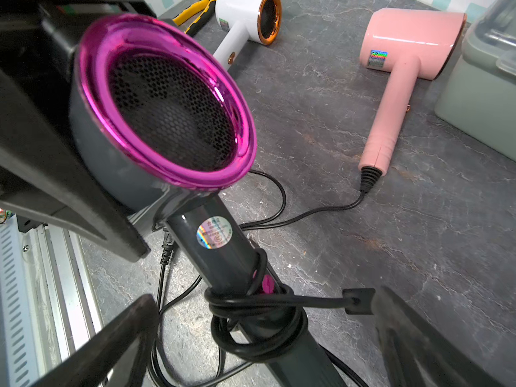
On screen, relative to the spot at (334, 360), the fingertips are higher.
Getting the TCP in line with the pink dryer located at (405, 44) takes 19.4 cm right and 11.9 cm up.
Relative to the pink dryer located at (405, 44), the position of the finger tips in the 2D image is lower.
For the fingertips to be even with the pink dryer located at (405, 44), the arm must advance 28.5 cm.
